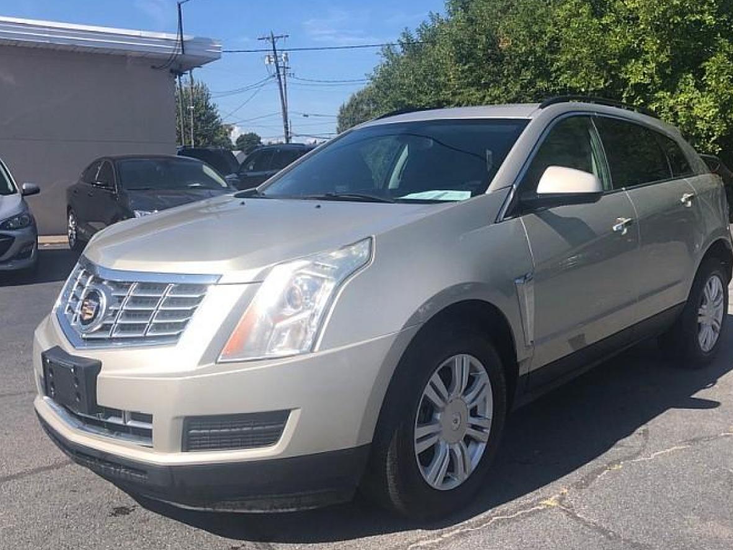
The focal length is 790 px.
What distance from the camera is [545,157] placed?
13.5 feet

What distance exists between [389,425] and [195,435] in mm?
720

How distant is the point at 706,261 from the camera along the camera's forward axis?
5561mm

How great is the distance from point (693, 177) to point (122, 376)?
4.35 m

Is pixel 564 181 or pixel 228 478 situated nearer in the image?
pixel 228 478

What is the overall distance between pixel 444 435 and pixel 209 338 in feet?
3.65

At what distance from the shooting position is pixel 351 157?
15.1 ft

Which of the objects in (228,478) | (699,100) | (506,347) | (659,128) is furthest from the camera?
(699,100)

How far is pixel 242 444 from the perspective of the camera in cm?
283

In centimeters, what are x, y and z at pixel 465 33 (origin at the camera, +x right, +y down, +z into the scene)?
(264, -642, 2094)

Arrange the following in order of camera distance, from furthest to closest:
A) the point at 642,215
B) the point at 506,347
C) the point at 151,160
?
the point at 151,160, the point at 642,215, the point at 506,347

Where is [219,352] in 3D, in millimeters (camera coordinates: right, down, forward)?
(-521, 275, 2801)

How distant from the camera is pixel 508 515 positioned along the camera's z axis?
3400 mm

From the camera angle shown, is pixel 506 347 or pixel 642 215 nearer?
pixel 506 347

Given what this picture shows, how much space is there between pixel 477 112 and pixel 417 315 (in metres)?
1.88

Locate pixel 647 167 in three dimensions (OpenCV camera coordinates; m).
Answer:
(1.84, -0.70, 5.15)

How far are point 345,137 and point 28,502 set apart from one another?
2.73m

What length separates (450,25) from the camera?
2314 centimetres

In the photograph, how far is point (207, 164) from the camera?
11.7 meters

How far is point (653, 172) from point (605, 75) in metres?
12.7

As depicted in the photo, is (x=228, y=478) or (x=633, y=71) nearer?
(x=228, y=478)

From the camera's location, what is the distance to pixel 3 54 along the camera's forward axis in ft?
49.4

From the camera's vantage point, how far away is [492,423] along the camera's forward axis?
3540 mm
